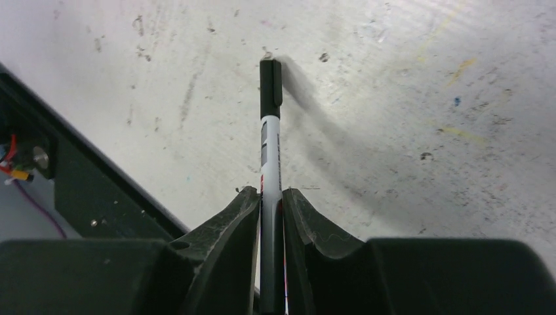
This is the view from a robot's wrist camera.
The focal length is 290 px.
Q: How far off are the gripper fingertips from the marker in cm?
A: ~6.0 cm
